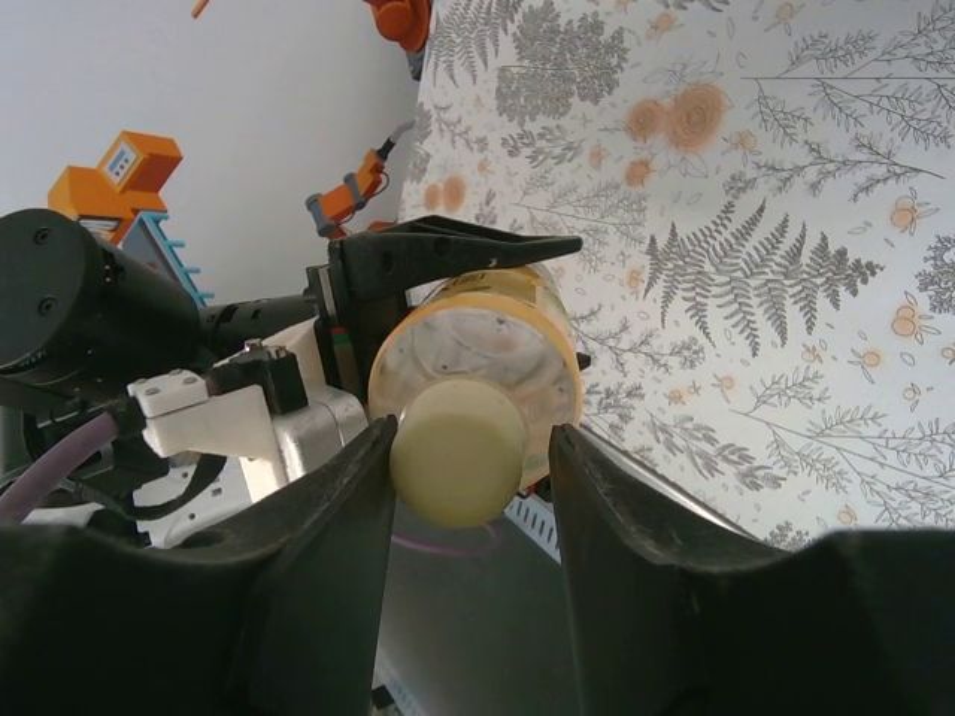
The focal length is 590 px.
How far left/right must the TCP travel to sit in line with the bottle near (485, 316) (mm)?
3 mm to the right.

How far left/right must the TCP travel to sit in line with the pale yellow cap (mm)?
3 mm to the left.

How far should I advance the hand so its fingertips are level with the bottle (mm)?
30 mm.

